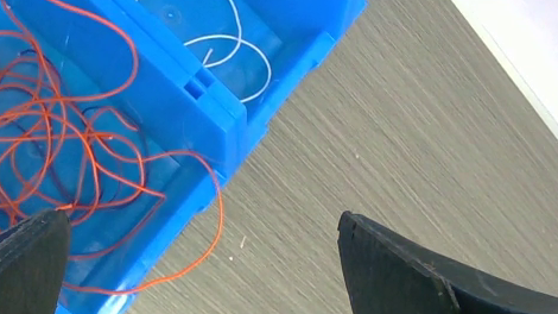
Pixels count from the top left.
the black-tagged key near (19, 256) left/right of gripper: no black-tagged key visible
